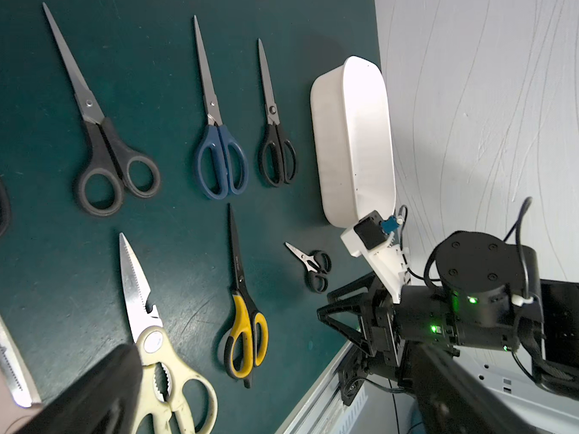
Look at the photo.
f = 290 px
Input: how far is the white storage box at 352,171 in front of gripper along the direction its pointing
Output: 29.9cm
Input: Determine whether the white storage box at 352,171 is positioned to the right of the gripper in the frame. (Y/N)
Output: Y
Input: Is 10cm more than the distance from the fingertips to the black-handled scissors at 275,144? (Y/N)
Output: N
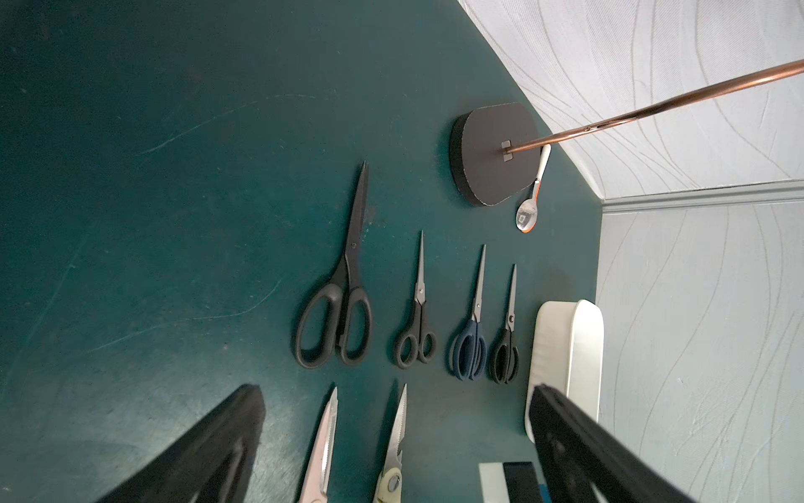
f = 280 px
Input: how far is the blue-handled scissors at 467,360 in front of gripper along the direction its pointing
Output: 19.4cm
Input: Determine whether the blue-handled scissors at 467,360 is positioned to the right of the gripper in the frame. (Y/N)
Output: Y
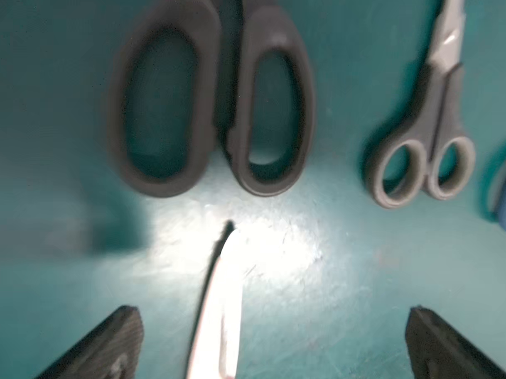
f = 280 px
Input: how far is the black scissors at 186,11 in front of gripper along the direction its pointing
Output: 3.5cm
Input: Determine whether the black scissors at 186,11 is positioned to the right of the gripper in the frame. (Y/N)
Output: N
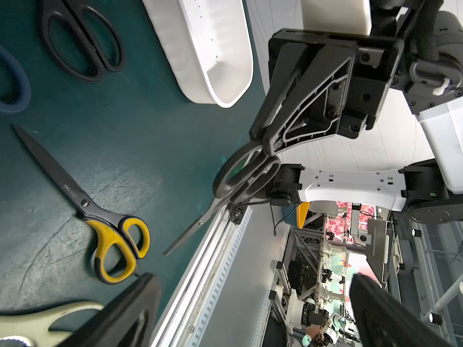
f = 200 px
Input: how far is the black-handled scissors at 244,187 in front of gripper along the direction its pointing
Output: 6.7cm
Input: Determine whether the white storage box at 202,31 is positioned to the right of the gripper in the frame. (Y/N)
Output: N
